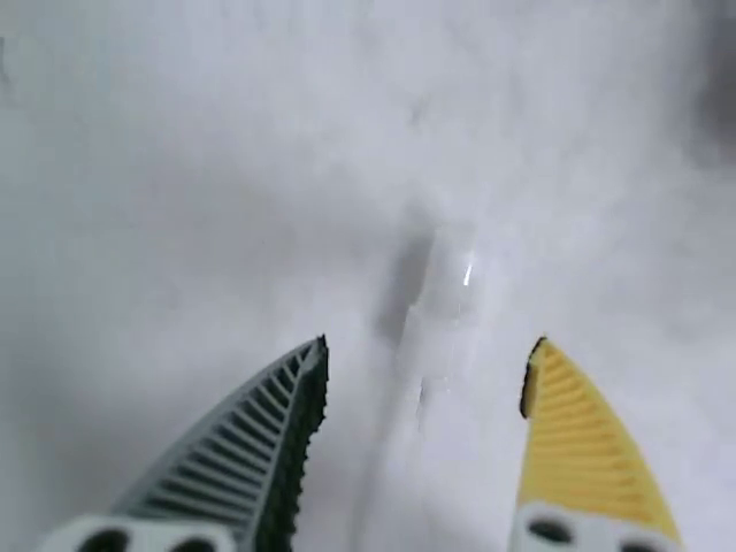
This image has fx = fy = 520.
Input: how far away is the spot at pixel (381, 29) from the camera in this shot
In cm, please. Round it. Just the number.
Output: 15
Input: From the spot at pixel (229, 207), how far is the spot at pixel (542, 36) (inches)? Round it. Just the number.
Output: 4
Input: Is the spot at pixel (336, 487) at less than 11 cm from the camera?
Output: No.
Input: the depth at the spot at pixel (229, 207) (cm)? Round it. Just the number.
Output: 16
